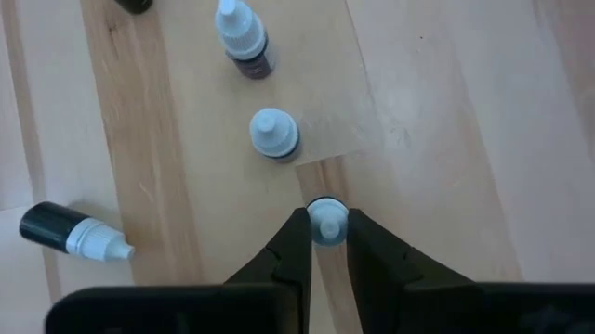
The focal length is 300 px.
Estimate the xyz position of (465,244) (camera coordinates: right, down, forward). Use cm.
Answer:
(7.6, 3.4, 13.6)

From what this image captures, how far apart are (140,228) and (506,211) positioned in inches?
6.77

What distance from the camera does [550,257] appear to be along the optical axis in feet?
0.44

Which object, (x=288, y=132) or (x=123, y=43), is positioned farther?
(x=123, y=43)

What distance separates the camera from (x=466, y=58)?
14.1cm

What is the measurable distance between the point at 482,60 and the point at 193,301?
0.519ft

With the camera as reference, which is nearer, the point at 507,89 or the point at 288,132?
the point at 288,132

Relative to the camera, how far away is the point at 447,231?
0.449ft

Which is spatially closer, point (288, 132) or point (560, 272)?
point (288, 132)

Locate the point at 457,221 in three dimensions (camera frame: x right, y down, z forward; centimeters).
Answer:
(7.3, 2.4, 13.7)

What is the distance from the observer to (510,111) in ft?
0.45

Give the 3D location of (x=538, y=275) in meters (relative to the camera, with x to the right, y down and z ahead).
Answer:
(0.107, 0.047, 0.133)

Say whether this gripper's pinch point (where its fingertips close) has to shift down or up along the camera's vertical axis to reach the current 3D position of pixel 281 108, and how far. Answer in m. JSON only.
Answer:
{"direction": "up", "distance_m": 0.048}

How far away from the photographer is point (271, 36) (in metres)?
0.15

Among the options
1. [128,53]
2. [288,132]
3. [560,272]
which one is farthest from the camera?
[128,53]

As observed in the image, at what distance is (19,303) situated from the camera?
15.0 cm

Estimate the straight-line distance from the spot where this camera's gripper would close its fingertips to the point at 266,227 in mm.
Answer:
44

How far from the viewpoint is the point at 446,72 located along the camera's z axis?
0.14 metres

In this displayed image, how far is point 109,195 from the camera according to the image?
150 millimetres

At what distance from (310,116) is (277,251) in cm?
8.6

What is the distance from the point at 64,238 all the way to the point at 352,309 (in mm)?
132

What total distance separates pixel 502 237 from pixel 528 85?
0.07 meters

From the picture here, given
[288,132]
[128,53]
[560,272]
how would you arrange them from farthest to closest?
1. [128,53]
2. [560,272]
3. [288,132]

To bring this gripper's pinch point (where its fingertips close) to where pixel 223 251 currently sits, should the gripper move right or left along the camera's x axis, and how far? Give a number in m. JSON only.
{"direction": "left", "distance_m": 0.046}

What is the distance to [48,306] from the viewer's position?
0.488 ft

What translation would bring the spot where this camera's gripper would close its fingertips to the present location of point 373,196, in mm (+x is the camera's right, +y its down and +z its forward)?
(24, -6, 31)

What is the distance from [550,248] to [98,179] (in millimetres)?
216
